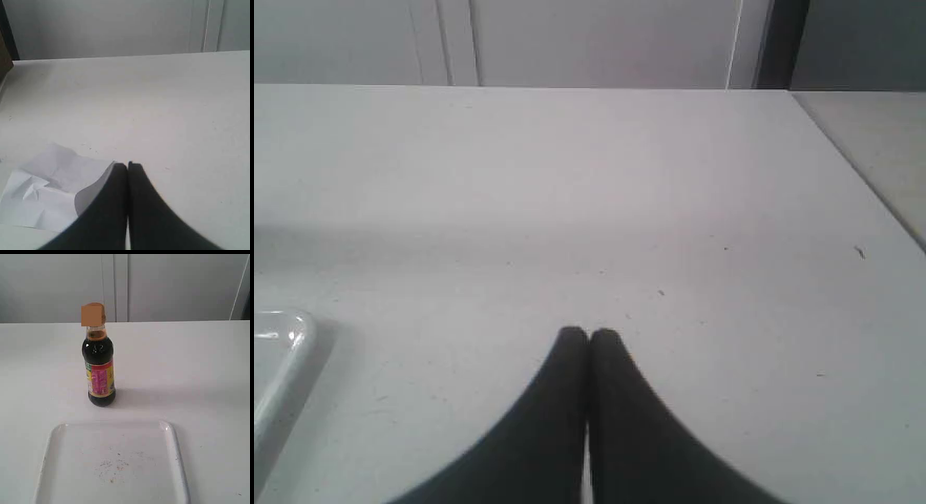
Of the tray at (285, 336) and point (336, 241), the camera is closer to the tray at (285, 336).
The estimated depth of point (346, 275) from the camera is 0.385 m.
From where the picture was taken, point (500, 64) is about 0.887 m away.
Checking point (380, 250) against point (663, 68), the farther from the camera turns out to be point (663, 68).
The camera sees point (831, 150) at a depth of 0.547 m.
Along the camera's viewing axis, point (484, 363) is 0.317 m out.
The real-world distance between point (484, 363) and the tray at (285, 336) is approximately 0.129 m.
